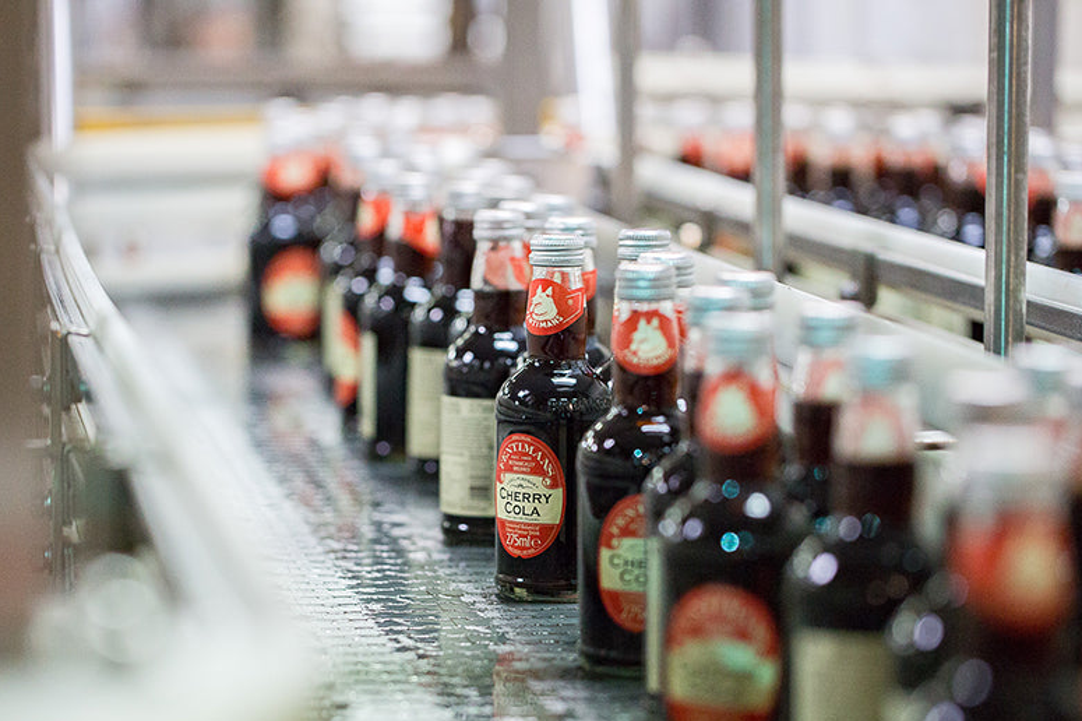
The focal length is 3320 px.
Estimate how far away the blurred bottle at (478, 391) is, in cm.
189.2
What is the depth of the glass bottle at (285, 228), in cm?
278.9
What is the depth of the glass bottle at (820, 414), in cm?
148.2
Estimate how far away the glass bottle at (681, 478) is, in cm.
155.1
